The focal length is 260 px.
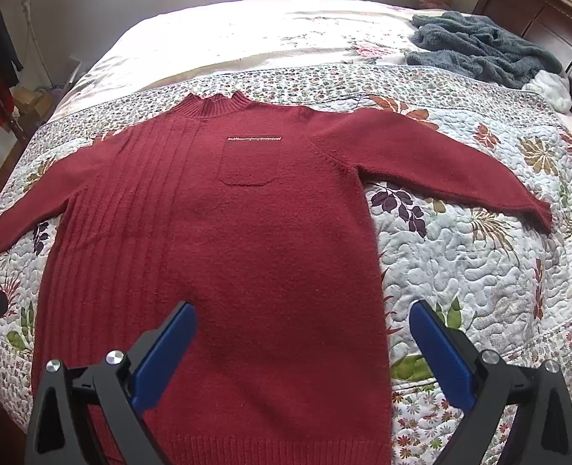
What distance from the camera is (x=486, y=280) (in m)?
0.252

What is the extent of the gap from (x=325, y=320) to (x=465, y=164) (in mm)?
331

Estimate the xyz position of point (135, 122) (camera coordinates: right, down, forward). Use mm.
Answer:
(-337, -239, 463)

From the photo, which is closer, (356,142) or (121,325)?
(121,325)

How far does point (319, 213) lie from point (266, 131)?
17.8cm

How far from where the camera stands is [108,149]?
39.8 cm

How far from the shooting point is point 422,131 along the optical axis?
36.1 centimetres

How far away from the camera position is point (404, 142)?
1.155 feet

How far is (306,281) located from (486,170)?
356mm

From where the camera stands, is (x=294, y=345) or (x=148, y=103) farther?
(x=148, y=103)

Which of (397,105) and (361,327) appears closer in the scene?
(361,327)

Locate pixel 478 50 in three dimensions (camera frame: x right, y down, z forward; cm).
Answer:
(62.1, -61.1, 50.8)

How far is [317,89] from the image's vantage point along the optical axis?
18.77 inches

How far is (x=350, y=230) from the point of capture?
293mm

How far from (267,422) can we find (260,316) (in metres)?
0.113

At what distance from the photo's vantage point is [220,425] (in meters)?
0.200

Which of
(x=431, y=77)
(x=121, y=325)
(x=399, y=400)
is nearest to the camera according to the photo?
(x=399, y=400)

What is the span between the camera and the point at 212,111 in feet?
1.427

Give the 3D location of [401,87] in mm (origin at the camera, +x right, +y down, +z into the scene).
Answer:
(244, -316, 456)

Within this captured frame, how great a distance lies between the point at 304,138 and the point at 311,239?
0.174 m

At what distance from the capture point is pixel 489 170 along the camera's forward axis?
32.8cm

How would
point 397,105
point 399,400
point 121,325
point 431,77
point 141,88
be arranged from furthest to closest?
point 141,88 → point 431,77 → point 397,105 → point 121,325 → point 399,400

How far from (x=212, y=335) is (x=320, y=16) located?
109.6 centimetres
